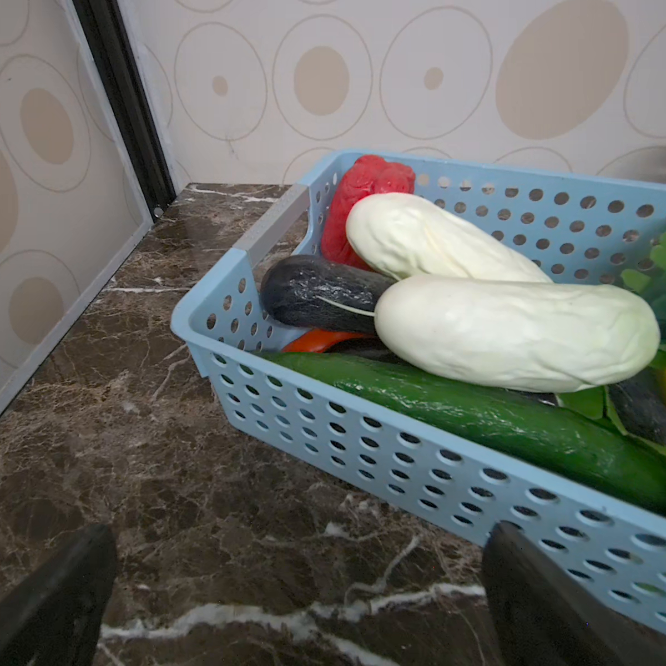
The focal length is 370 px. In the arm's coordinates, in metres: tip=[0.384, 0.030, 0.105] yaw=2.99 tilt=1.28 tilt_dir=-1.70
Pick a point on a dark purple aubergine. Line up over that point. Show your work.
Dark purple aubergine: pixel (308, 283)
Going straight down, the gripper lands at: (310, 633)
Gap right in the picture ~ 0.006 m
Gap up in the picture ~ 0.132 m
Picture right, in the arm's axes = (cos(yaw), sin(yaw)) = (cos(2.99), sin(2.99)) = (-0.989, 0.151)
Picture up, in the arm's axes = (-sin(yaw), cos(yaw)) = (-0.151, -0.989)
Move = gap right * picture right + gap up * picture up = 0.006 * (-0.989, 0.151) + 0.132 * (-0.151, -0.989) = (-0.026, -0.130) m
Target = tip + move = (0.384, 0.030) + (-0.026, -0.130) = (0.358, -0.100) m
Distance to move = sqrt((-0.026)**2 + (-0.130)**2) = 0.133 m
Already lined up (within 0.02 m)? 0.133 >= 0.02, so no
